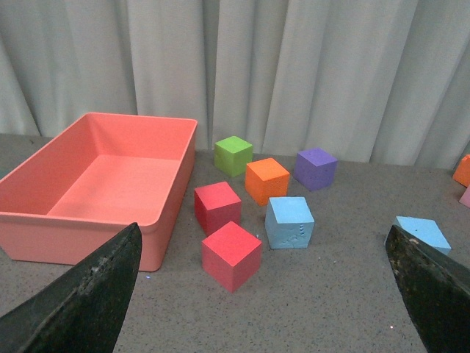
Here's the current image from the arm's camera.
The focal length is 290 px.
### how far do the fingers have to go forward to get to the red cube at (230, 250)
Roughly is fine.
21 centimeters

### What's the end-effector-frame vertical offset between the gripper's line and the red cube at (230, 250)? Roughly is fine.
down: 20 centimeters

